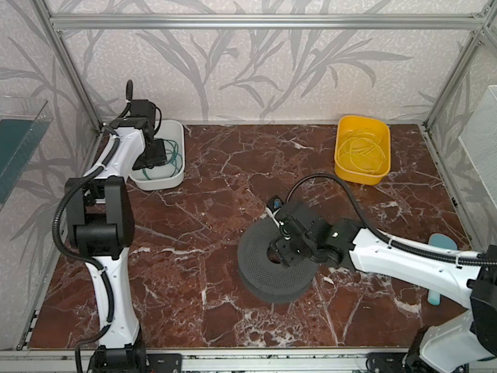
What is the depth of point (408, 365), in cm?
68.9
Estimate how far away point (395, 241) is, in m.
0.538
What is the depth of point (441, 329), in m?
0.606
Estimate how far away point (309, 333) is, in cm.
80.7
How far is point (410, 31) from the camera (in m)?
1.021
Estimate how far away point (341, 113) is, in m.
1.262
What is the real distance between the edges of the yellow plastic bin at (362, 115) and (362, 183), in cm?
25.0
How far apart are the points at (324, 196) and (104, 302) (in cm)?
66.2
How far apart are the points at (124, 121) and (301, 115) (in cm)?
68.3
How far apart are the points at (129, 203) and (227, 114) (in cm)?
70.4
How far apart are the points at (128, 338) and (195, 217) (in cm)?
39.7
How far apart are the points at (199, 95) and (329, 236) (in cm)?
74.7
